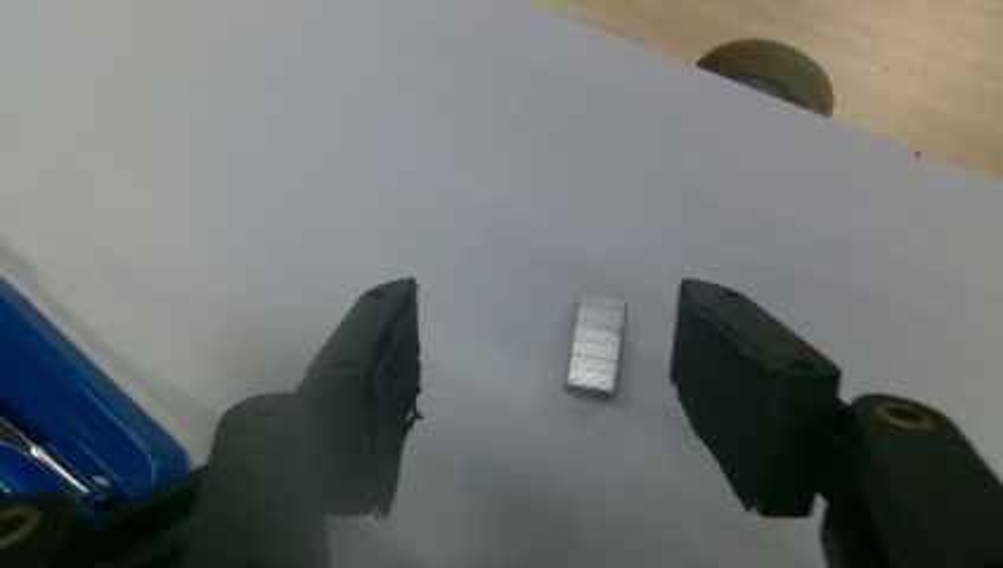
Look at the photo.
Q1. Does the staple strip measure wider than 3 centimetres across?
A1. nope

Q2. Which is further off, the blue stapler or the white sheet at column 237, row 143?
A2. white sheet

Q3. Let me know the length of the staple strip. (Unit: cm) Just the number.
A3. 2.5

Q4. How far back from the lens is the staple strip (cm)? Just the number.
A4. 13.3

